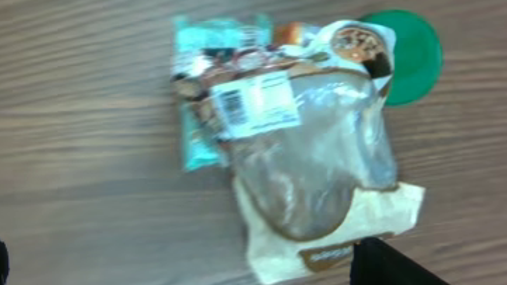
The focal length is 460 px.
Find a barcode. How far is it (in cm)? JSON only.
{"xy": [231, 98], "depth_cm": 29.5}
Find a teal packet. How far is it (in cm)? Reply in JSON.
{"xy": [218, 32], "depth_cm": 36.6}
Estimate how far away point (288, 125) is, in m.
0.294
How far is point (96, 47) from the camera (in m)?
0.389
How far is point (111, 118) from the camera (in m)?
0.390
